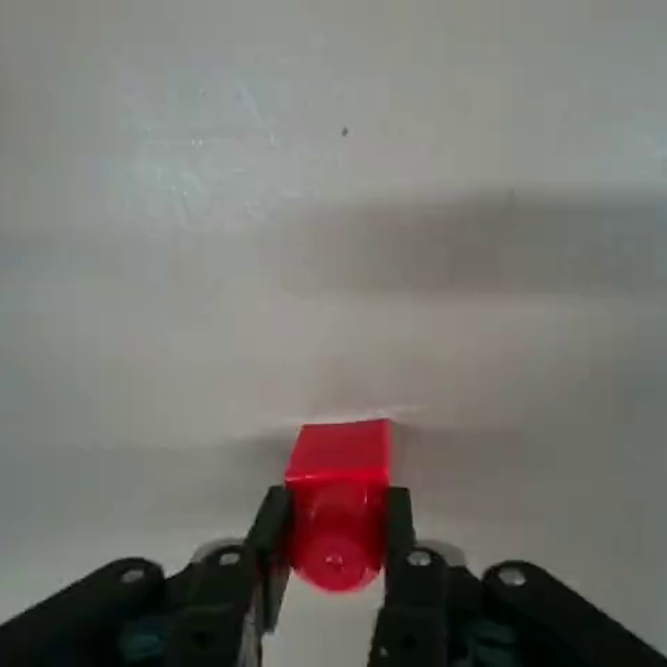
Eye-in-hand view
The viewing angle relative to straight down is 14 degrees.
